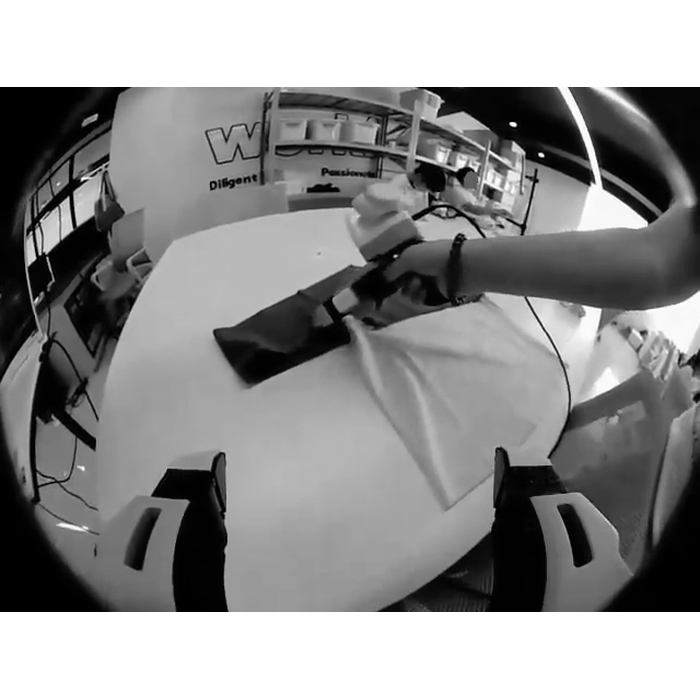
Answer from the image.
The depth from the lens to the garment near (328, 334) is 12.2 in.
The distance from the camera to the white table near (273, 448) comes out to 7.7 in.
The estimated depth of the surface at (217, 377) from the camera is 9.7 in.
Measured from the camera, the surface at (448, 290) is 8.2 in away.
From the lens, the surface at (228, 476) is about 6.6 in away.
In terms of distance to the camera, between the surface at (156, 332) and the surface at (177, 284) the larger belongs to the surface at (177, 284).
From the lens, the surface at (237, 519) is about 5.5 in away.
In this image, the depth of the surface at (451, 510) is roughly 6.3 in.
